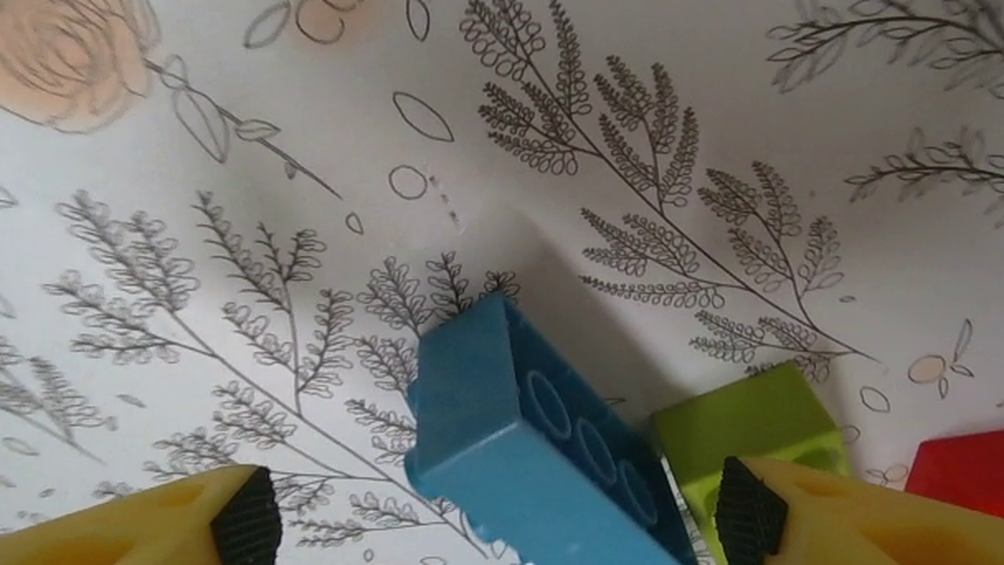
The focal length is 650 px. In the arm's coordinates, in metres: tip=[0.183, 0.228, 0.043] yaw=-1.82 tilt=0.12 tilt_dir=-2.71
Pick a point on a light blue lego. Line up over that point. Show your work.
Light blue lego: at (552, 478)
Spot straight below the gripper: (495, 469)
Offset right in the picture ≈ 0.009 m
Offset up in the picture ≈ -0.003 m
Picture right, in the arm's axes = (cos(yaw), sin(yaw)) = (cos(-1.82), sin(-1.82)) = (-0.247, -0.969)
Picture up, in the arm's axes = (-sin(yaw), cos(yaw)) = (0.969, -0.247)
Move = offset right × picture right + offset up × picture up = 0.009 × (-0.247, -0.969) + (-0.003) × (0.969, -0.247) = (-0.005, -0.008) m
Goal = tip + move = (0.183, 0.228) + (-0.005, -0.008) = (0.178, 0.220) m
Distance to move = √((-0.005)² + (-0.008)²) = 0.009 m
Lined up to begin with (within 0.02 m)? 0.009 < 0.02, so yes
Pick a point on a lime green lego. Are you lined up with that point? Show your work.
Lime green lego: at (740, 428)
Spot straight below the gripper: (495, 469)
Offset right in the picture ≈ 0.052 m
Offset up in the picture ≈ -0.020 m (as if seen from straight overhead; perspective puts the point's pixel above the landing spot)
Picture right, in the arm's axes = (cos(yaw), sin(yaw)) = (cos(-1.82), sin(-1.82)) = (-0.247, -0.969)
Picture up, in the arm's axes = (-sin(yaw), cos(yaw)) = (0.969, -0.247)
Move = offset right × picture right + offset up × picture up = 0.052 × (-0.247, -0.969) + (-0.020) × (0.969, -0.247) = (-0.032, -0.045) m
Goal = tip + move = (0.183, 0.228) + (-0.032, -0.045) = (0.151, 0.183) m
Distance to move = √((-0.032)² + (-0.045)²) = 0.055 m
Lined up (within 0.02 m)? 0.055 ≥ 0.02, so no
